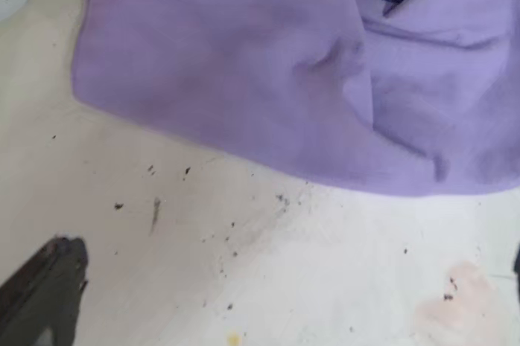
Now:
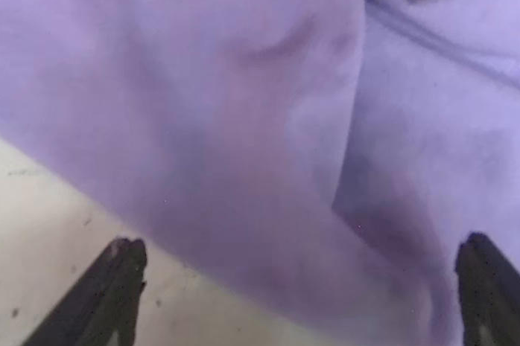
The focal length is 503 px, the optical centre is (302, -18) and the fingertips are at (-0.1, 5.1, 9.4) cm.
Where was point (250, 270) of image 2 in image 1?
[341, 172]
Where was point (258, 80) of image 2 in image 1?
[320, 78]
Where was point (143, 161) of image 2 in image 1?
[273, 134]
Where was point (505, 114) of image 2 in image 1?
[451, 62]
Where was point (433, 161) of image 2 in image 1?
[419, 96]
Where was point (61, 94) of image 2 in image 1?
[224, 112]
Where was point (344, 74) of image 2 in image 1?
[362, 63]
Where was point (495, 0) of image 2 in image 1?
[429, 2]
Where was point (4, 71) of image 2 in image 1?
[193, 109]
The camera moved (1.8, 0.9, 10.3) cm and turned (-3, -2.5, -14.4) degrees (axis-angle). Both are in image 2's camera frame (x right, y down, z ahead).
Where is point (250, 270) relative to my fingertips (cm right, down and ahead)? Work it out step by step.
In image 1: (341, 172)
Lens distortion: small
With the camera's turn undone = (341, 172) rotated by (3, 2.5, 14.4) degrees = (317, 149)
Disparity in y = 149 - 270 = -121 px
Pixels from centre = 149 - (-18) = 167 px
Depth = (focal length * move down - pixels from centre * move ahead) / disparity = (503 * 0.9 - 167 * 10.3) / (-121) = (452.7 - 1720.1) / (-121) = -1267.4 / (-121) = 10.5 cm
Right of the camera ~ -1.1 cm
Down from the camera ~ 5.6 cm
Offset = (right, down, depth) - fingertips = (-1.1, 5.6, 10.5) - (-0.1, 5.1, 9.4) = (-1.0, 0.5, 1.1) cm
Would the fingertips close on that exact spot? maybe
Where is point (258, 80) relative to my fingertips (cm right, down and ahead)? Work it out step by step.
In image 1: (320, 78)
Lens distortion: small
With the camera's turn undone = (320, 78) rotated by (3, 2.5, 14.4) degrees = (321, 56)
Disparity in x = 321 - 258 = 63 px
Pixels from centre = 321 - 302 = 19 px
Depth = (focal length * move right - pixels from centre * move ahead) / disparity = (503 * 1.8 - 19 * 10.3) / 63 = (905.4 - 195.7) / 63 = 709.7 / 63 = 11.3 cm
Right of the camera = (x - centre x) * depth / focal length = (258 - 302) * 11.3 / 503 = -1.0 cm
Down from the camera = (y - centre y) * depth / focal length = (80 - (-18)) * 11.3 / 503 = 2.2 cm
Offset = (right, down, depth) - fingertips = (-1.0, 2.2, 11.3) - (-0.1, 5.1, 9.4) = (-0.9, -2.9, 1.9) cm
Would the fingertips close on that exact spot? no
